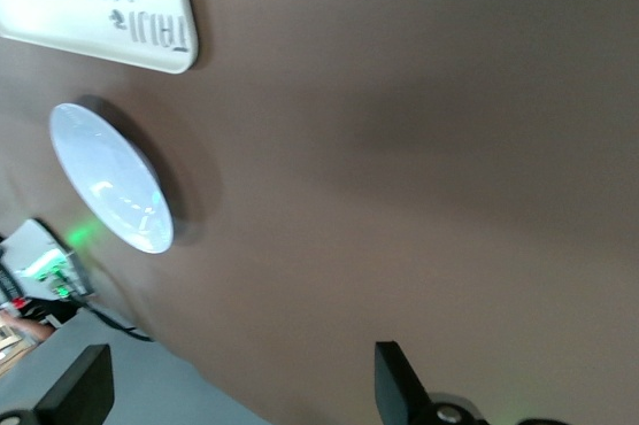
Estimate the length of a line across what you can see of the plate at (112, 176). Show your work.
True span ≈ 21.7 cm
Edge pixels: (51, 112), (172, 242)
Span in the image = sqrt((172 - 51)^2 + (242 - 112)^2) = 178 px
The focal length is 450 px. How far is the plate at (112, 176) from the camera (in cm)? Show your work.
Distance = focal length * true span / span in the image = 450 * 21.7 / 178 = 54.9 cm
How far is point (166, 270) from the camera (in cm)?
69.2
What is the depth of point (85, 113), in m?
0.485
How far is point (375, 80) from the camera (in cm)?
28.5
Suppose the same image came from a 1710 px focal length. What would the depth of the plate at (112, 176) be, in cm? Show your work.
Distance = focal length * true span / span in the image = 1710 * 21.7 / 178 = 208.5 cm
